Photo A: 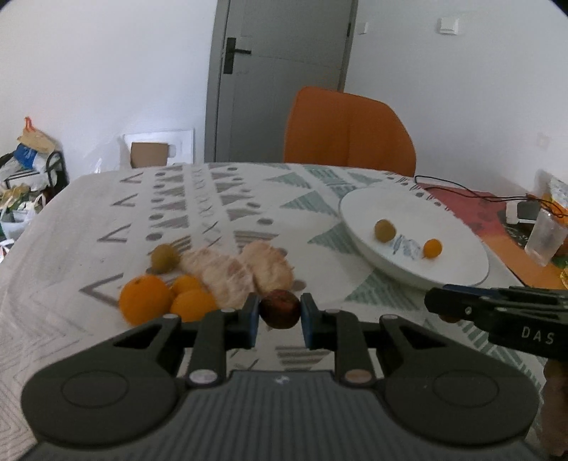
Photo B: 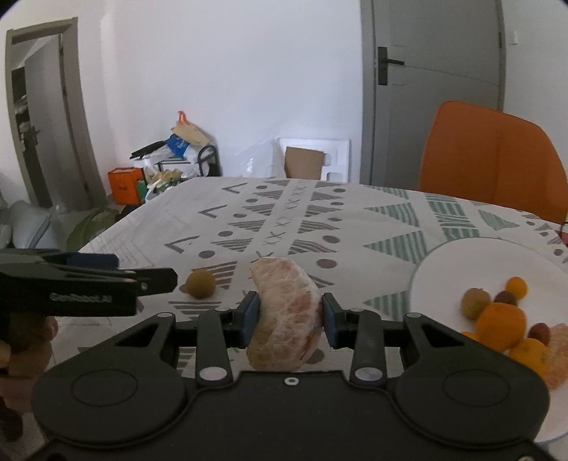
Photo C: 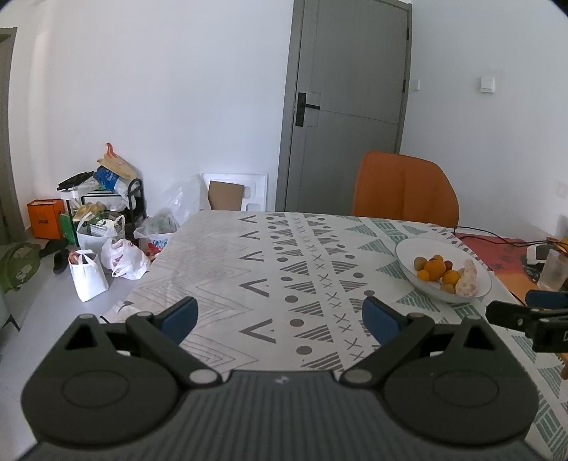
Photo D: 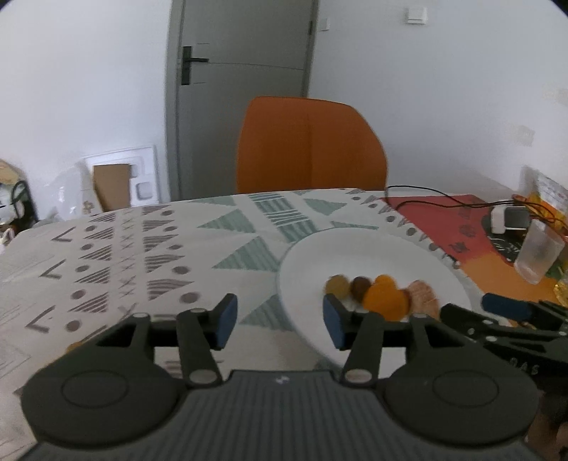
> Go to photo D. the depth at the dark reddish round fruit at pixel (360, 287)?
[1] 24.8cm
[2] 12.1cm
[1]
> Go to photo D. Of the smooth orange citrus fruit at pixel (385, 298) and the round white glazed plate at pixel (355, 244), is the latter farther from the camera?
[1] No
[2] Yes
[2]
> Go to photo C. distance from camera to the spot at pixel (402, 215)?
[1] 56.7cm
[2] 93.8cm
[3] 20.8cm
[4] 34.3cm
[2]
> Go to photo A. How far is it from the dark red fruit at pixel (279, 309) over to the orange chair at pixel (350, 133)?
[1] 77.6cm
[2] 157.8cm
[1]
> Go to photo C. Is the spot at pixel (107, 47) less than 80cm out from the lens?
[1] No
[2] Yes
[1]
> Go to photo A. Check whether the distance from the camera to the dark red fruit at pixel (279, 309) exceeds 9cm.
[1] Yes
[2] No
[1]
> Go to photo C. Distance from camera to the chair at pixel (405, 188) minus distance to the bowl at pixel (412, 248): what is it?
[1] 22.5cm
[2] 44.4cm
[2]
